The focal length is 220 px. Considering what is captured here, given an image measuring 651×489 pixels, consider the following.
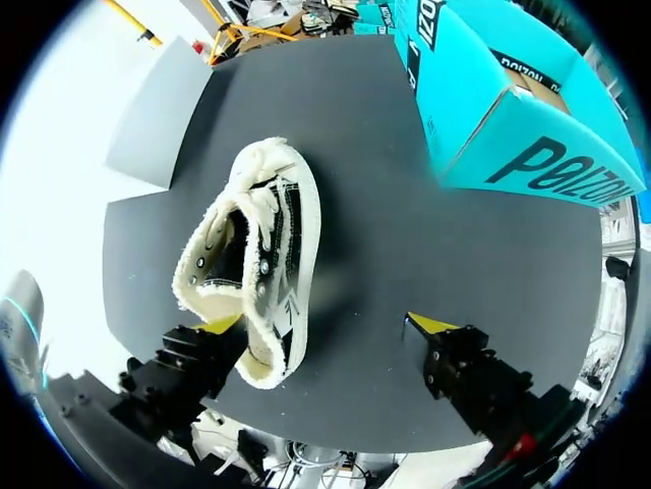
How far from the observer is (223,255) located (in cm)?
16.7

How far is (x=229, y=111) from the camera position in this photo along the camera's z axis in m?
0.277

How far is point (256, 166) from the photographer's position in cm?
17.0

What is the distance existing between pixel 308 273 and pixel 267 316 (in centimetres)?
6.7

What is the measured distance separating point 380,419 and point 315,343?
0.136m

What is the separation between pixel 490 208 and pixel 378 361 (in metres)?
0.213

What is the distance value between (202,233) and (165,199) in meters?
0.233

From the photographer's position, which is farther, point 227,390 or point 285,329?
point 227,390

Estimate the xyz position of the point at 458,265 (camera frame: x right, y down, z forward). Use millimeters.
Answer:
(138, 24, 194)

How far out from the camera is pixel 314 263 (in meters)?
0.225

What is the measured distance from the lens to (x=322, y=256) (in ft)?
0.738

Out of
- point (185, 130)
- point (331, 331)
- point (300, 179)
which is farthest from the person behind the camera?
point (185, 130)

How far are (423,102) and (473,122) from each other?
123 mm

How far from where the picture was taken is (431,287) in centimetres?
19.8

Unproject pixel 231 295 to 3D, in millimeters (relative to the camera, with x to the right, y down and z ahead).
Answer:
(-68, 38, 139)

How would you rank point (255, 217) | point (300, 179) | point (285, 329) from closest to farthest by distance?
point (255, 217), point (285, 329), point (300, 179)

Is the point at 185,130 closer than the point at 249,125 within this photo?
No

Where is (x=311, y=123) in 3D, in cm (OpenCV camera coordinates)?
(-2.0, -15.2, 24.3)

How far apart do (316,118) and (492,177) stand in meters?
0.218

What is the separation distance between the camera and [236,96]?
279 millimetres

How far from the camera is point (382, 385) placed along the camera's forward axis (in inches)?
7.78

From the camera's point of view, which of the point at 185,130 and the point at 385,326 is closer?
the point at 385,326

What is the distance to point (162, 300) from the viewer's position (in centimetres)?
27.5
